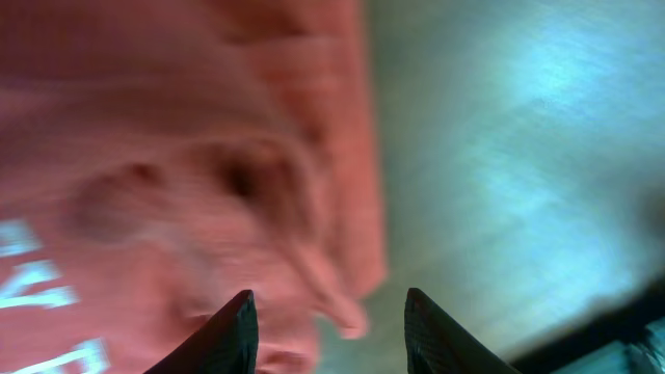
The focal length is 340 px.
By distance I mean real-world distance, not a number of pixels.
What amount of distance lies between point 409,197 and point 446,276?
0.228 ft

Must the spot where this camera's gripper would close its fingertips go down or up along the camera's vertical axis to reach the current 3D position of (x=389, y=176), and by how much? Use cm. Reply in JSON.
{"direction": "up", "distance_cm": 4.0}

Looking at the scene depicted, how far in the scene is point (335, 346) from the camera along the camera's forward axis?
0.234 meters

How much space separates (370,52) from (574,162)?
0.144 metres

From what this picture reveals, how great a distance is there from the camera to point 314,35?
0.146m

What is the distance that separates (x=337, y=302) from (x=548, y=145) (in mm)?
156

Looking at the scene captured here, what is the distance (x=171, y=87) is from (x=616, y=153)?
0.819 ft

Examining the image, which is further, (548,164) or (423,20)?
(548,164)

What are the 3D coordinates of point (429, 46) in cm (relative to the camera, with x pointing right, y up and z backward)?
(4.5, 6.6, -15.8)

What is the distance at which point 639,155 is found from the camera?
207mm

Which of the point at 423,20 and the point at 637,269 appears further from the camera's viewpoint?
the point at 637,269

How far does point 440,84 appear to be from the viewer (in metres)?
0.167

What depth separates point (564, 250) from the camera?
233 mm

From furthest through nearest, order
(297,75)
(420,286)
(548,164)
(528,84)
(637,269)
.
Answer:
(637,269) → (420,286) → (548,164) → (528,84) → (297,75)

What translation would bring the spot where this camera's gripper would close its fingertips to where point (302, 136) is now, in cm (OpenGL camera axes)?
(-1.4, 5.8, -6.6)

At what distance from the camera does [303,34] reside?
0.146 meters

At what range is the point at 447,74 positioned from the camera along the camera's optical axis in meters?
0.165

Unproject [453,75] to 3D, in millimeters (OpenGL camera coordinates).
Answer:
(59, 55, -166)

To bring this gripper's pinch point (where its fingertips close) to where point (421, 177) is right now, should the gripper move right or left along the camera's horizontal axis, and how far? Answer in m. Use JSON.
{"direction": "right", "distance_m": 0.049}

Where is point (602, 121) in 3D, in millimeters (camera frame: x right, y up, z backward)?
(154, 38, -192)

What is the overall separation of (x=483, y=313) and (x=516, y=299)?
26 millimetres

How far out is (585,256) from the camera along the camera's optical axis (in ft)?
0.783

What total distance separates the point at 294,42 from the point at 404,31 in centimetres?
5.1

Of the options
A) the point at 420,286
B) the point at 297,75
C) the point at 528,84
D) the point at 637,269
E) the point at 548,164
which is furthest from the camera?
the point at 637,269

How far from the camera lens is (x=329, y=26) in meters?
0.146

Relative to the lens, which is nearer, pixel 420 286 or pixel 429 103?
pixel 429 103

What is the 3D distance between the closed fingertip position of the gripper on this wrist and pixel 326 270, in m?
0.102
